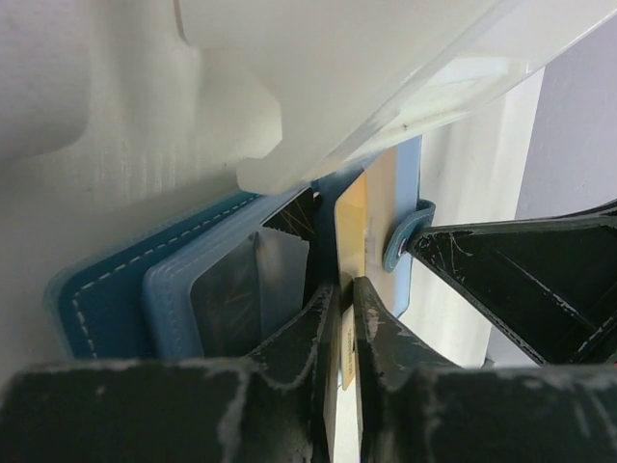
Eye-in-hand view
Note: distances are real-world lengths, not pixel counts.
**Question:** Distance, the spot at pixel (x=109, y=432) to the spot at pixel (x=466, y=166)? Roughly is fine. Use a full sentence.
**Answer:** The spot at pixel (x=109, y=432) and the spot at pixel (x=466, y=166) sit about 27 cm from each other.

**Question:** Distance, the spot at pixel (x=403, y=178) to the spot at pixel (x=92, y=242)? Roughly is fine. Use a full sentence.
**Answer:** The spot at pixel (x=403, y=178) and the spot at pixel (x=92, y=242) sit about 13 cm from each other.

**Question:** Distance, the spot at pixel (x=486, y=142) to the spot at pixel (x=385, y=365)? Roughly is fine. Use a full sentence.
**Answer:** The spot at pixel (x=486, y=142) and the spot at pixel (x=385, y=365) sit about 26 cm from each other.

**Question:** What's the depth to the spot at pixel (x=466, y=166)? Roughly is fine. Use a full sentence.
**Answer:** The spot at pixel (x=466, y=166) has a depth from the camera of 27 cm.

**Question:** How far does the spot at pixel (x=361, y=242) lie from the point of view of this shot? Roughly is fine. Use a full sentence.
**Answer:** The spot at pixel (x=361, y=242) lies at roughly 15 cm from the camera.

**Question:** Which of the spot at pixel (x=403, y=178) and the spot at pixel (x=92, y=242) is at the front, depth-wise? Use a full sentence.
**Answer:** In this photo, of the spot at pixel (x=403, y=178) and the spot at pixel (x=92, y=242), the one closer to the camera is the spot at pixel (x=92, y=242).

